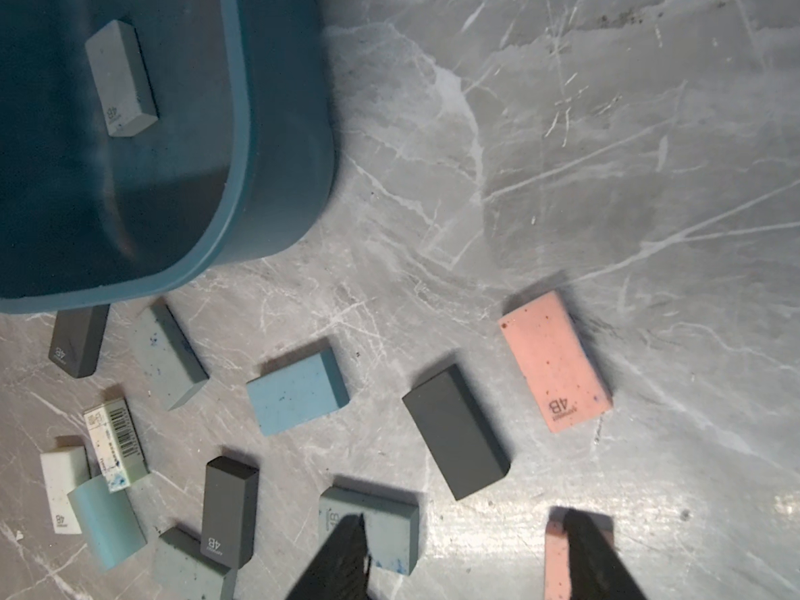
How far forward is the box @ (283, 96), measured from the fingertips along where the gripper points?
About 0.098m.

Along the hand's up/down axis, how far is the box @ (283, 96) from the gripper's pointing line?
Estimate: 0.072m up.

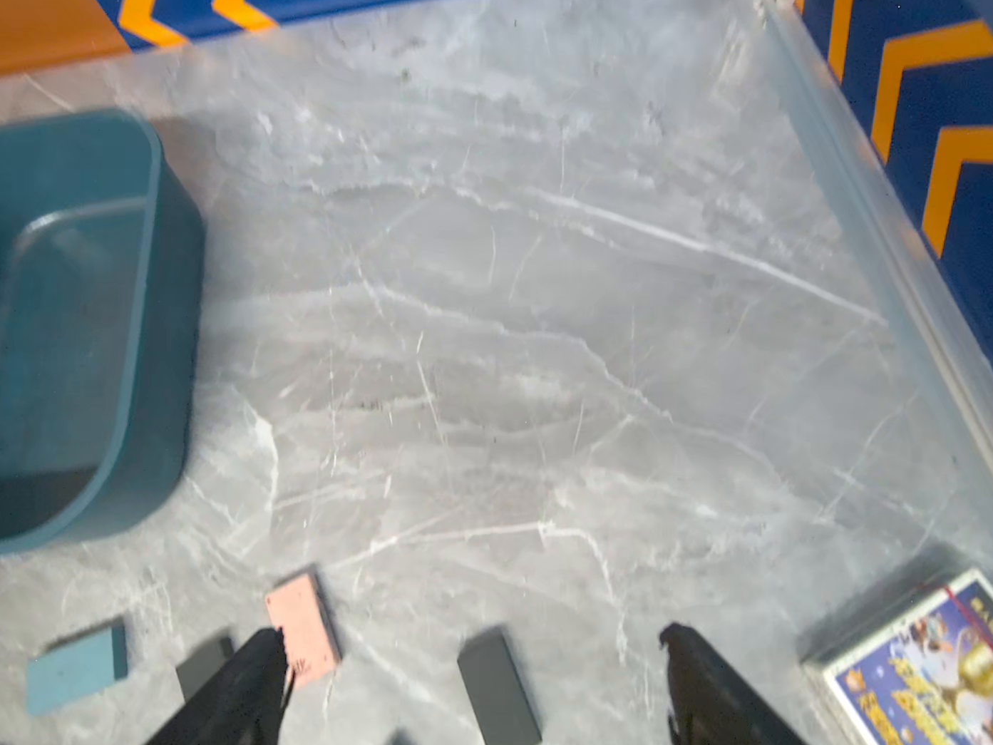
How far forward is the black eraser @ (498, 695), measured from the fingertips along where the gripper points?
About 0.082m.

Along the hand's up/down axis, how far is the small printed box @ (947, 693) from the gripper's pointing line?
Estimate: 0.116m down.

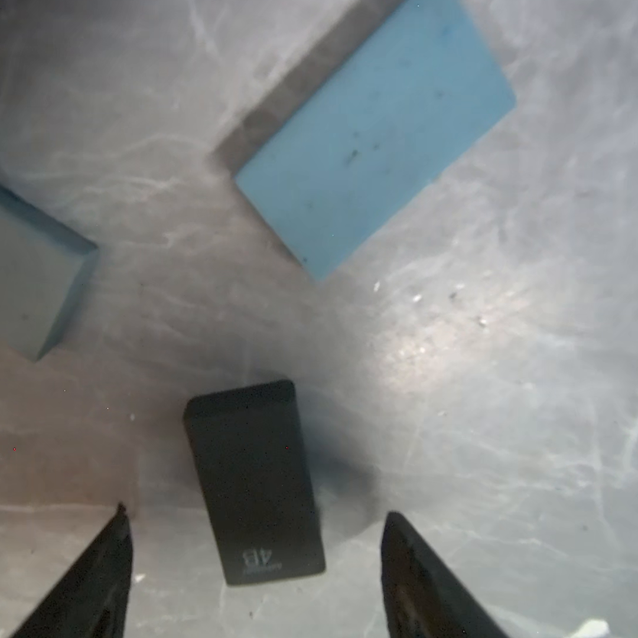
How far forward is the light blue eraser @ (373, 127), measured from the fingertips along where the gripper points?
About 0.012m.

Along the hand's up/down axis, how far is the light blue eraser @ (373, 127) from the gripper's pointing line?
Estimate: 0.084m up.

